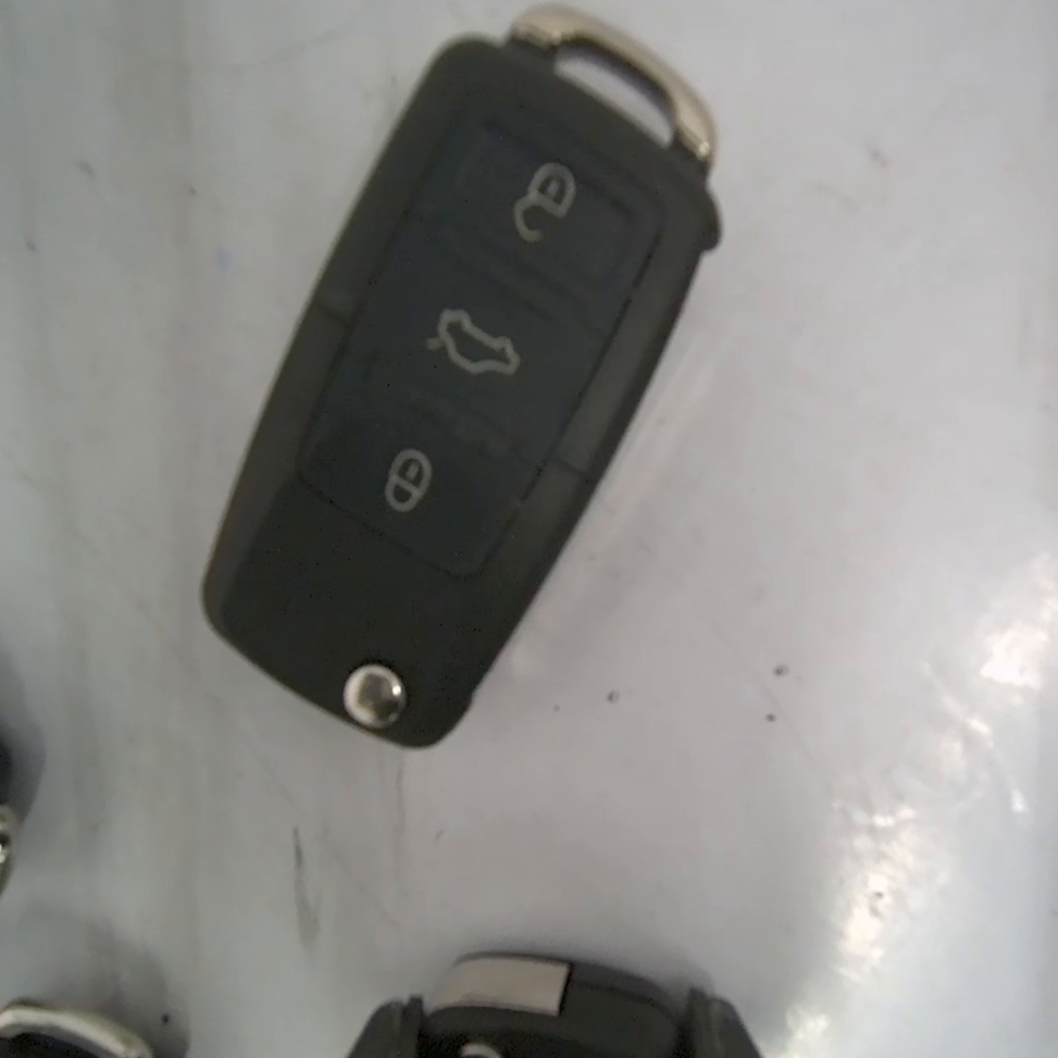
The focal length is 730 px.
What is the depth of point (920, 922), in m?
0.089
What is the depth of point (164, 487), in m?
0.092
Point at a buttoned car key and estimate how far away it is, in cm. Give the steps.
Pixel: (531, 231)
Edges: (302, 694), (629, 40)
Span in pixels = √((629 - 302)² + (694 - 40)²) = 731 px
True span ≈ 7.2 cm
Depth = focal length × true span / span in pixels = 730 × 7.2 / 731 = 7.2 cm
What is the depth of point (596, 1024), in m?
0.081
